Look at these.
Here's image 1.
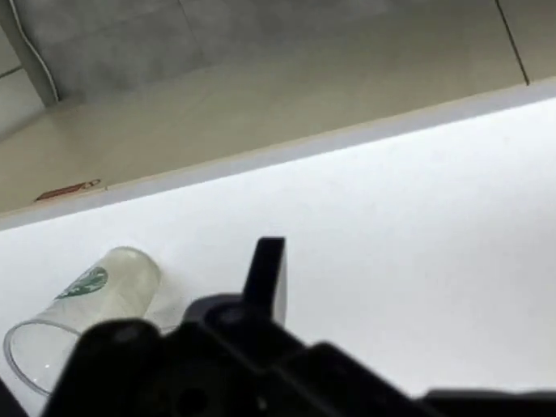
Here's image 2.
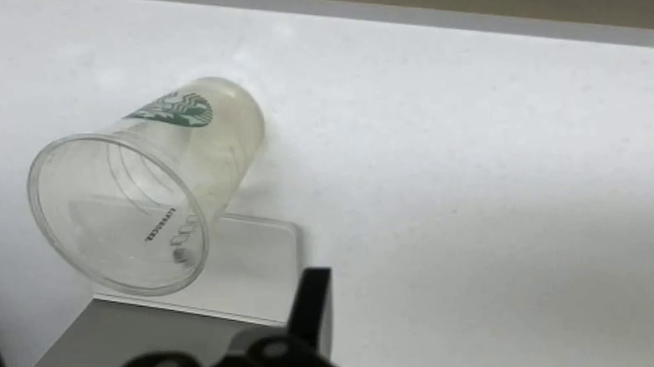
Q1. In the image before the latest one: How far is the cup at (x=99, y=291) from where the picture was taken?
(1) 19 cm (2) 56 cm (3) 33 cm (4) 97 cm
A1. 2

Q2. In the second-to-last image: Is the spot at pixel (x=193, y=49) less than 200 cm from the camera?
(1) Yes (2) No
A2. 1

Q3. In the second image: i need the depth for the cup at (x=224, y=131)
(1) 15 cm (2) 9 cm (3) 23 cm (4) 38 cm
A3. 4

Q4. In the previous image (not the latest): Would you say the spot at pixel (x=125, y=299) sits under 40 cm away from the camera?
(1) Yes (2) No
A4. 2

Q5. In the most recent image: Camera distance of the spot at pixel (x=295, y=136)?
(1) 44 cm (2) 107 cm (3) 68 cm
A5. 1

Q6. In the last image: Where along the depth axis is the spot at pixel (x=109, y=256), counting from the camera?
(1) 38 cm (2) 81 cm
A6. 1

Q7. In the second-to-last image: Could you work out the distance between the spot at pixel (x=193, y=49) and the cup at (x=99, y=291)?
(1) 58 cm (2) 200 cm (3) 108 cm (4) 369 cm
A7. 3

